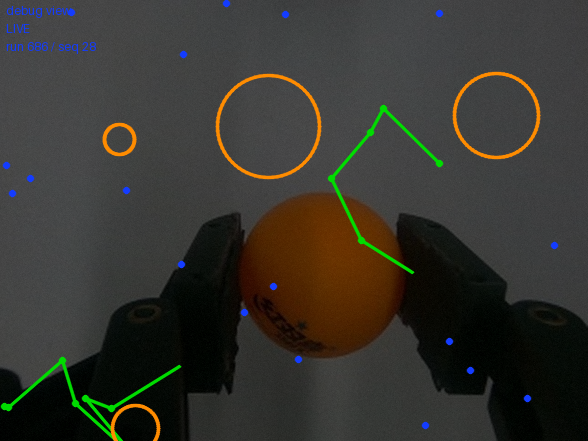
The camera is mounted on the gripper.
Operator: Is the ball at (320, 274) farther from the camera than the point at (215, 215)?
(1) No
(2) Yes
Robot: 1
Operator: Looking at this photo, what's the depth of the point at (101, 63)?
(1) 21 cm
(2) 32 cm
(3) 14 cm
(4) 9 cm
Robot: 1
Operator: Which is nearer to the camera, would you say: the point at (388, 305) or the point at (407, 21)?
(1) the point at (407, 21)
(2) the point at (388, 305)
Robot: 2
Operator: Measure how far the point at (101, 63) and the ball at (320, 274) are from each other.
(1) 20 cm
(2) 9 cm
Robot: 1
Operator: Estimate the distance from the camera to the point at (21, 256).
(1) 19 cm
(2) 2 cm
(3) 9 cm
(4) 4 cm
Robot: 1
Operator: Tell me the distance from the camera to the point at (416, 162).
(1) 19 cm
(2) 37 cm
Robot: 1
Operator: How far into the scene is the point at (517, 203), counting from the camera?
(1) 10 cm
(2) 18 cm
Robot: 2
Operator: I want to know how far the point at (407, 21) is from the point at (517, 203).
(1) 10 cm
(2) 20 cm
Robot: 1
